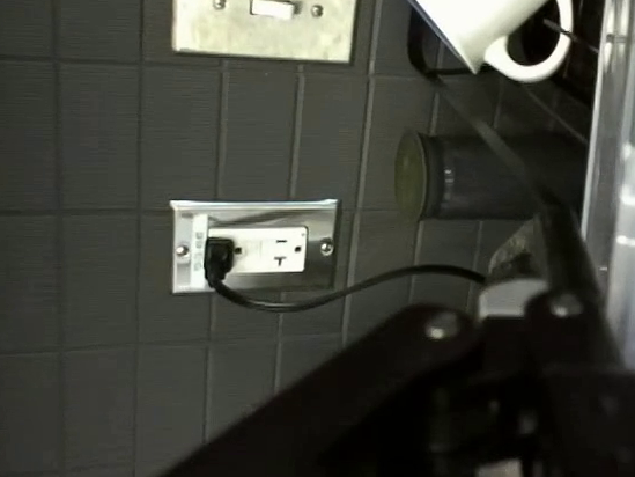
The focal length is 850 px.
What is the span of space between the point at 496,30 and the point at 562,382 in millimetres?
405

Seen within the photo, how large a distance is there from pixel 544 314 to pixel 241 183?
479 millimetres

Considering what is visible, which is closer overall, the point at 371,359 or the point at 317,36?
the point at 371,359

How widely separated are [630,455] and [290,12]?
0.492 metres

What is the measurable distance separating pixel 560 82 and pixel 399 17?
0.416 ft

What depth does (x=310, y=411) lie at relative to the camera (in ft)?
0.338

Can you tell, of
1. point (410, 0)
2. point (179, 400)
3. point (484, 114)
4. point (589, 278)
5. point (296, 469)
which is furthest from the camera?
point (179, 400)

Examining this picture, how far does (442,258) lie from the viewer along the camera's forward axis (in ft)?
2.104

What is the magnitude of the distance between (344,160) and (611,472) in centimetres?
52.1

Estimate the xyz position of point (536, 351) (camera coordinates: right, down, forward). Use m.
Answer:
(0.030, 0.015, 0.114)

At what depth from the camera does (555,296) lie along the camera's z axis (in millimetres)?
127

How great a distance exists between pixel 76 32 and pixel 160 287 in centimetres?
18.0

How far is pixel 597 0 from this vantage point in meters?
0.452

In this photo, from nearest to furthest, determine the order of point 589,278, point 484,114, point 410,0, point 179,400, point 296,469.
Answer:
1. point 296,469
2. point 589,278
3. point 410,0
4. point 484,114
5. point 179,400

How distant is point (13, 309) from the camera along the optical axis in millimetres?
600

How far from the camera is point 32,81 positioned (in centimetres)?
54.2

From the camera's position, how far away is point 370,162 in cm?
60.1

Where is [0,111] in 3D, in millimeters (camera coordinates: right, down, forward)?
(-189, -78, 547)

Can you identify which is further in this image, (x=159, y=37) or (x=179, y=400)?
(x=179, y=400)

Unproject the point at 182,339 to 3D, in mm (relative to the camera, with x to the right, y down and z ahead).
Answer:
(-93, 71, 632)

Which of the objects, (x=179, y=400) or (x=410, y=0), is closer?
(x=410, y=0)

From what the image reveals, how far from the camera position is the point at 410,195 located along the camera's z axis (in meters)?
0.523

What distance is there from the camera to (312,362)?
659 millimetres
